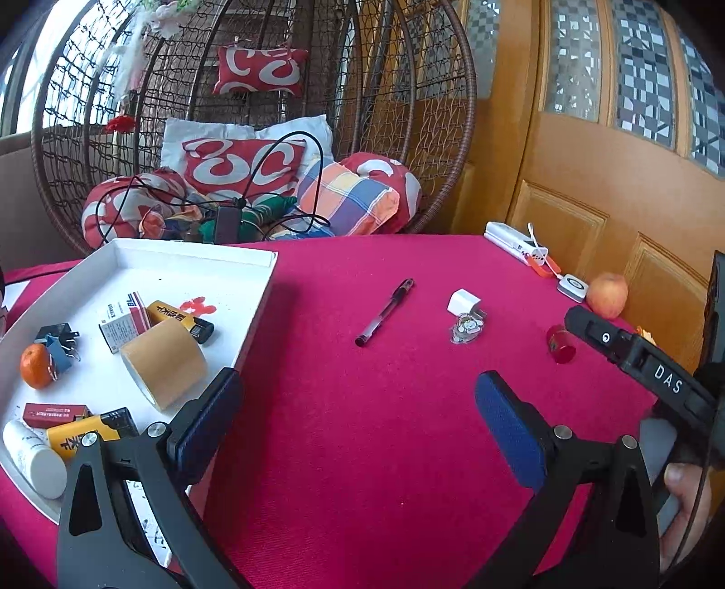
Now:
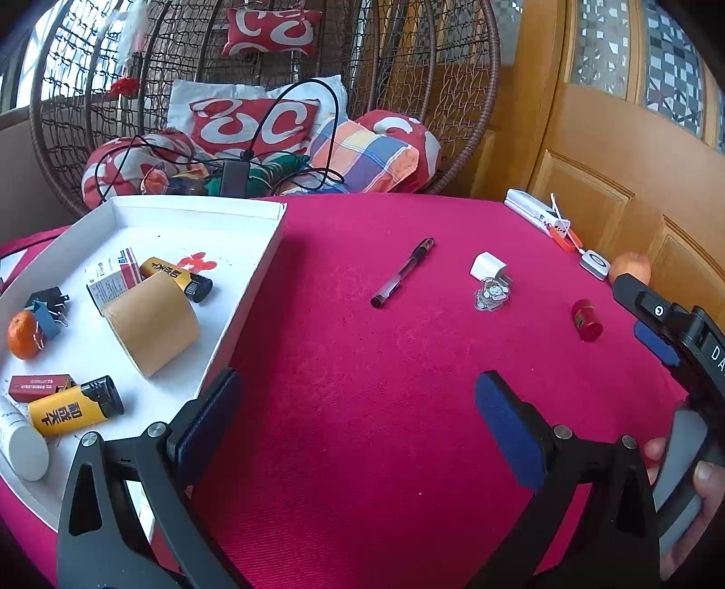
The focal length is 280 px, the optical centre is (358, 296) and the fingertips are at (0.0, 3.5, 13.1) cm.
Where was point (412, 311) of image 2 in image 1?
[392, 348]
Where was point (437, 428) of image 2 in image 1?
[416, 448]
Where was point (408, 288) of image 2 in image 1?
[389, 327]
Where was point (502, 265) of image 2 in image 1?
[476, 301]
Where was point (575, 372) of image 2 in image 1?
[548, 392]
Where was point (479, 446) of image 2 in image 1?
[455, 461]
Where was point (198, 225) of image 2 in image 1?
[196, 270]
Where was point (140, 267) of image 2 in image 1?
[147, 310]
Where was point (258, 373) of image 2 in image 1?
[259, 405]
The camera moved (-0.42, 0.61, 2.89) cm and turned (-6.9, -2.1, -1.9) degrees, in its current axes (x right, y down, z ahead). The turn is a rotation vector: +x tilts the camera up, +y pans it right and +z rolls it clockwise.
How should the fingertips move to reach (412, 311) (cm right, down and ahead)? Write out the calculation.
In image 1: (392, 348)
Lens distortion: small
Without the rotation = (392, 348) rotated by (6.9, 2.1, 1.9) degrees = (401, 315)
Parallax in x = 401 - 412 = -11 px
Pixels from centre = 401 - 358 = 43 px
Depth = (focal length * move right - pixels from centre * move ahead) / parallax = (280 * (-0.42) - 43 * 2.89) / (-11) = (-117.6 - 124.27) / (-11) = -241.87 / (-11) = 22.0 cm
Right of the camera = (x - centre x) * depth / focal length = (412 - 358) * 22.0 / 280 = 4.2 cm
Down from the camera = (y - centre y) * depth / focal length = (311 - 296) * 22.0 / 280 = 1.2 cm
Offset = (right, down, depth) - fingertips = (4.2, 1.2, 22.0) - (0.0, 3.5, 13.1) = (4.2, -2.3, 8.9) cm
If I closed now, would that point be between the fingertips? no
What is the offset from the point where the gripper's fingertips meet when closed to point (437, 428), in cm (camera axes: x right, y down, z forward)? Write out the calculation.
In image 1: (416, 448)
Lens distortion: too large to triangulate
Depth ≈ 14.5 cm
Right of the camera ≈ 4.6 cm
Down from the camera ≈ 7.7 cm
Offset = (right, down, depth) - fingertips = (4.6, 7.7, 14.5) - (0.0, 3.5, 13.1) = (4.6, 4.2, 1.4) cm
If I closed now, would that point be between the fingertips? no
